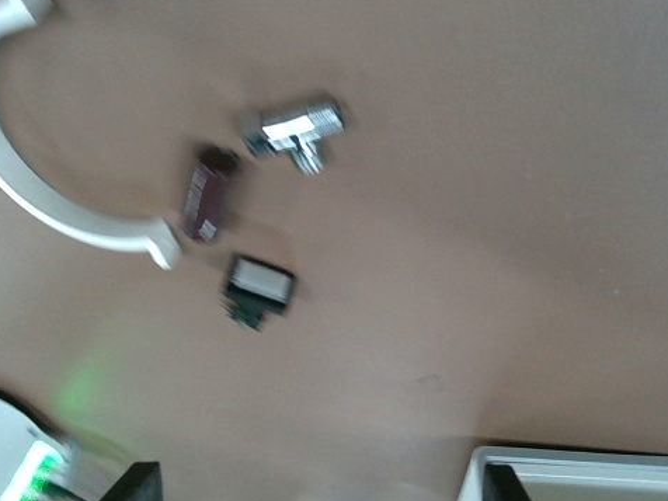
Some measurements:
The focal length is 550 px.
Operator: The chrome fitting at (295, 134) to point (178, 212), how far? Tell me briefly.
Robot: Looks like 0.121 m.
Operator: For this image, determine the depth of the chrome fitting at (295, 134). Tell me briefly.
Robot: Roughly 0.329 m.
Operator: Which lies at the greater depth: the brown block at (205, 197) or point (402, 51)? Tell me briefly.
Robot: The brown block at (205, 197) is more distant.
